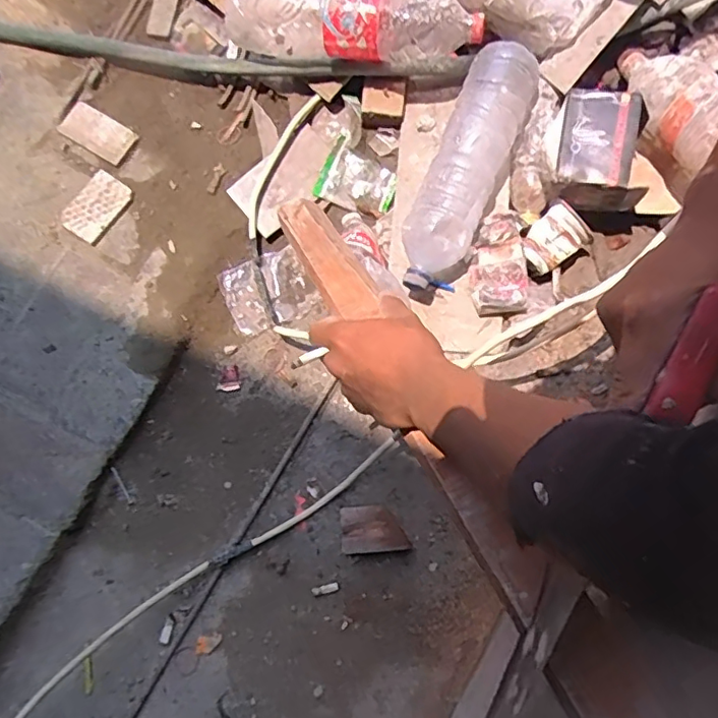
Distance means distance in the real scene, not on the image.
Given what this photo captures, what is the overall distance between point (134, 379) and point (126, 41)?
20.03 inches

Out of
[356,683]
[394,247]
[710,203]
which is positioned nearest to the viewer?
[710,203]

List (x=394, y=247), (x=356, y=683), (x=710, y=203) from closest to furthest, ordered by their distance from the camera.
(x=710, y=203) < (x=356, y=683) < (x=394, y=247)

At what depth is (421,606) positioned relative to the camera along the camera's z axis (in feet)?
2.287

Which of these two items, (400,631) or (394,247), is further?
(394,247)

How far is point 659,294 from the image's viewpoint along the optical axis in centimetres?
33.1

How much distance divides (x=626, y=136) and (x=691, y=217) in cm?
38.3

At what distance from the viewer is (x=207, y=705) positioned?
67.9 centimetres

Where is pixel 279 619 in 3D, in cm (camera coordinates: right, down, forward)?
(-9.4, 30.7, 69.9)

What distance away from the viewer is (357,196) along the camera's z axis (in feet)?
2.666

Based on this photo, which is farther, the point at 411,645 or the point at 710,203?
the point at 411,645

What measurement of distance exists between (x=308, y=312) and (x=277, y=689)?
17.88 inches

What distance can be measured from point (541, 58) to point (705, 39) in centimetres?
20.0

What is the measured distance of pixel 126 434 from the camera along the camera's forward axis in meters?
0.737

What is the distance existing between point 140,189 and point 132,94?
0.564 feet

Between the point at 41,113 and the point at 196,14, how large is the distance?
27.0cm

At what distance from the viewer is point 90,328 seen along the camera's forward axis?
765 millimetres

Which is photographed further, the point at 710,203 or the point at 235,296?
the point at 235,296

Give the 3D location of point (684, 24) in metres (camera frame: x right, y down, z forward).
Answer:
(0.404, -0.414, 0.736)

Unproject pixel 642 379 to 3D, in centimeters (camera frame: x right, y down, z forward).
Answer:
(16.0, 1.2, 33.5)

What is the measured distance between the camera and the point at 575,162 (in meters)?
0.695

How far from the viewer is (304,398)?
76.3 centimetres

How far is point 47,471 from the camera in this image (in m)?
0.727
